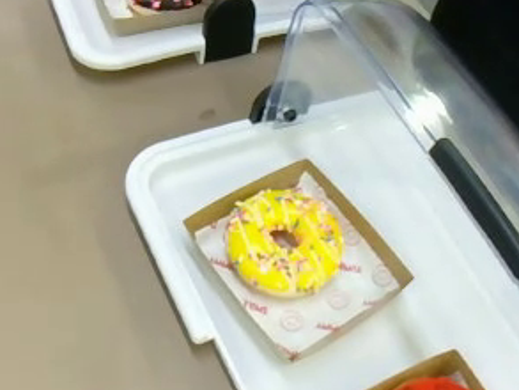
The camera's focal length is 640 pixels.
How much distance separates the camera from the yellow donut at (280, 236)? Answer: Depth: 0.509 m.
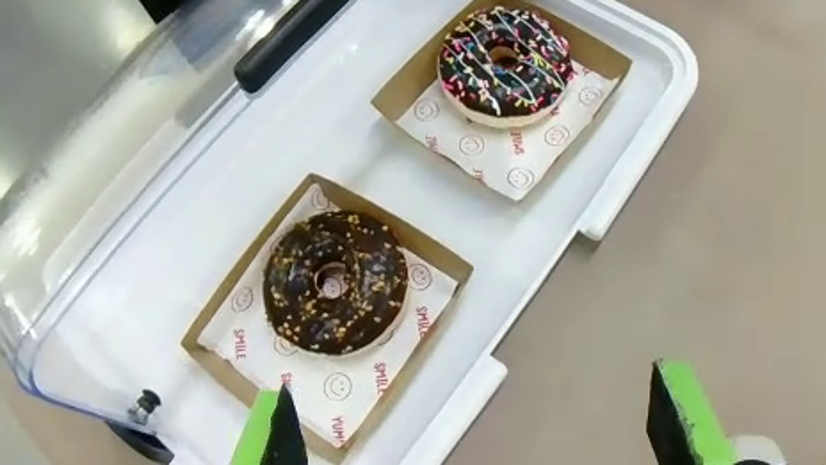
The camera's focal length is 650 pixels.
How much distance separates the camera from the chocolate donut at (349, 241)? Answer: Depth: 0.387 m.
